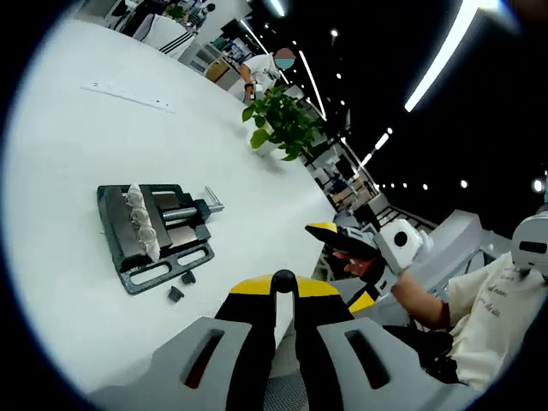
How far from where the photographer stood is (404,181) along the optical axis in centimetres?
453.8

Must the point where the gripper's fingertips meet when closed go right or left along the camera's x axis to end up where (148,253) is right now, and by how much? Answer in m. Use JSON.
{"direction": "left", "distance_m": 0.137}

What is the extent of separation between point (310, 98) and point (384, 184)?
13.224ft

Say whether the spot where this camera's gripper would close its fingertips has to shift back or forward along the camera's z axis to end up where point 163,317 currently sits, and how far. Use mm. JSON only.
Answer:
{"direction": "forward", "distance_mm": 20}

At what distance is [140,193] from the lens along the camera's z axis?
0.511 ft

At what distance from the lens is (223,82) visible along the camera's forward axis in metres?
3.854

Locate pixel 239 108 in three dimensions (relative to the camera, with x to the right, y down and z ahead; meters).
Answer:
(-0.289, -0.629, 1.118)

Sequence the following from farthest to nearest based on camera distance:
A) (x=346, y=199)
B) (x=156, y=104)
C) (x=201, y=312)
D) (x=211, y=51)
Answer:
1. (x=346, y=199)
2. (x=211, y=51)
3. (x=156, y=104)
4. (x=201, y=312)

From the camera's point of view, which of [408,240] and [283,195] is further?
[283,195]

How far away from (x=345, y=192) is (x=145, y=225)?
5.545 m

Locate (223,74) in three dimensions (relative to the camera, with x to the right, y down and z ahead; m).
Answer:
(-1.501, -3.234, 3.693)

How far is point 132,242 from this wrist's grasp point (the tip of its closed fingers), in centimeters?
14.4

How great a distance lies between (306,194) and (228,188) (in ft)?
2.555

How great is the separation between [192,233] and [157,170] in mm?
134

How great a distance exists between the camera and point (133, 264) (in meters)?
0.128

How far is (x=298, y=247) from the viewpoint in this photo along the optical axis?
0.557 metres

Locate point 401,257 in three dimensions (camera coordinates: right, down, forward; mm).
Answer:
(177, 85, 216)

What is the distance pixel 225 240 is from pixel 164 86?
53.2 cm

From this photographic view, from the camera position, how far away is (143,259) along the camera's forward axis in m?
0.139

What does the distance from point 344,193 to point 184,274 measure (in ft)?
17.977

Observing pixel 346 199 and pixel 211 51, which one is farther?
pixel 346 199

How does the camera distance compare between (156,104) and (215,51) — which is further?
(215,51)

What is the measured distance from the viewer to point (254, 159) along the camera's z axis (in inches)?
28.04

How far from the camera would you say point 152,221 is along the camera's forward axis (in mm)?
158

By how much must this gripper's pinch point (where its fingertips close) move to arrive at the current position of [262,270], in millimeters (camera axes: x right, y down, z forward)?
(-41, 82, 226)

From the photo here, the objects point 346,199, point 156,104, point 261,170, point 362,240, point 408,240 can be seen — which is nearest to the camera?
point 408,240

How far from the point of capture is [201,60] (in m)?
2.053
